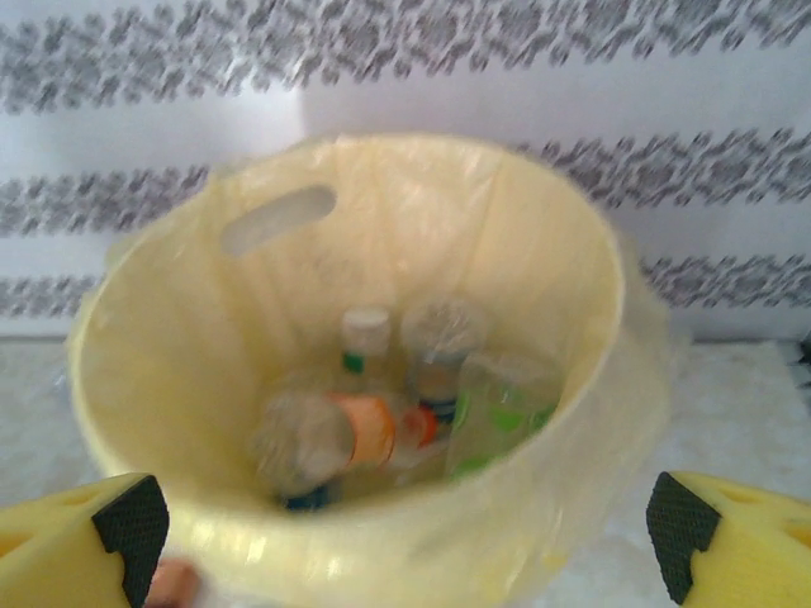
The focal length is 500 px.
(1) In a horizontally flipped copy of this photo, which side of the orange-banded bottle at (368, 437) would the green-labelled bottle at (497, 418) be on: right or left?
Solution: left
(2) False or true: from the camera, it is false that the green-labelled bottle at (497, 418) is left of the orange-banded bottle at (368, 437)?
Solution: true
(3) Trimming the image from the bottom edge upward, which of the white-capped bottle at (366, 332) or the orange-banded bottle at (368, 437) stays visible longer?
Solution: the white-capped bottle
